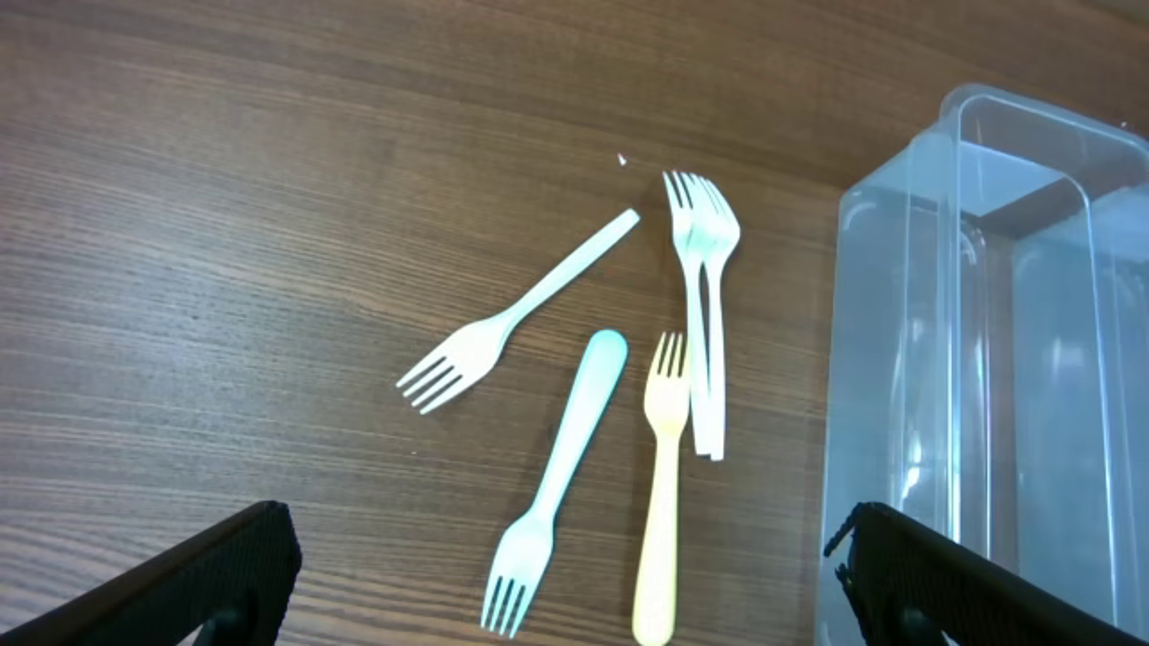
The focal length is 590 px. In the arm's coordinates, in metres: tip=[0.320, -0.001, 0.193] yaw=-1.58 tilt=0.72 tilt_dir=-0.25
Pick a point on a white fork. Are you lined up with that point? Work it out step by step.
White fork: pixel (456, 365)
Spot straight below the gripper: (488, 484)
Gap right in the picture: about -0.019 m
Gap up in the picture: about 0.059 m
Picture right, in the arm's axes = (cos(yaw), sin(yaw)) = (cos(-1.58), sin(-1.58)) = (-0.009, -1.000)
Picture up, in the arm's axes = (-sin(yaw), cos(yaw)) = (1.000, -0.009)
Move = gap right * picture right + gap up * picture up = -0.019 * (-0.009, -1.000) + 0.059 * (1.000, -0.009) = (0.059, 0.018) m
Goal = tip + move = (0.320, -0.001) + (0.059, 0.018) = (0.379, 0.017) m
Distance to move = sqrt(0.059^2 + 0.018^2) = 0.062 m
Lined up (within 0.02 m)? 0.062 >= 0.02, so no
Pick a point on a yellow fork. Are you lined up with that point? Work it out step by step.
Yellow fork: pixel (668, 383)
Spot straight below the gripper: (488, 484)
Gap right in the picture: about 0.096 m
Gap up in the picture: about 0.054 m
Picture right, in the arm's axes = (cos(yaw), sin(yaw)) = (cos(-1.58), sin(-1.58)) = (-0.009, -1.000)
Picture up, in the arm's axes = (-sin(yaw), cos(yaw)) = (1.000, -0.009)
Move = gap right * picture right + gap up * picture up = 0.096 * (-0.009, -1.000) + 0.054 * (1.000, -0.009) = (0.053, -0.096) m
Goal = tip + move = (0.320, -0.001) + (0.053, -0.096) = (0.373, -0.097) m
Distance to move = sqrt(0.053^2 + (-0.096)^2) = 0.110 m
Lined up (within 0.02 m)? 0.110 >= 0.02, so no
